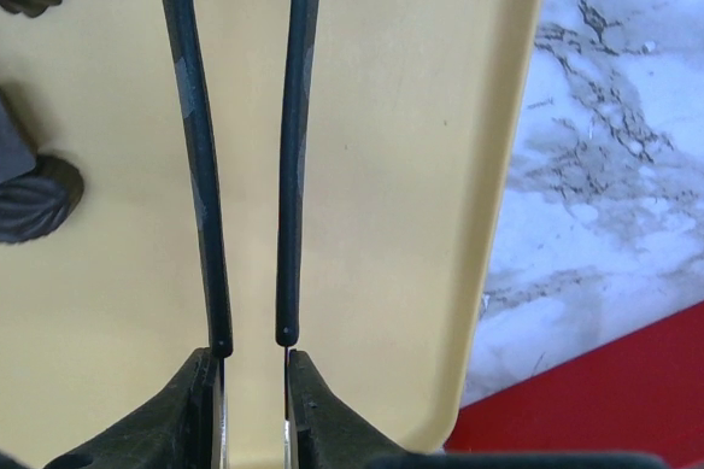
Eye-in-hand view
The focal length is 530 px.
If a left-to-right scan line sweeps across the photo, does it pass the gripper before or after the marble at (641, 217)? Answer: Before
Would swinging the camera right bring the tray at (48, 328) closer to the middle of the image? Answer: No
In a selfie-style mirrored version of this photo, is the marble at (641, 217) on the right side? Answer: No
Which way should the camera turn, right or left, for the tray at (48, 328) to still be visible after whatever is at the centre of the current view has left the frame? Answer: Left
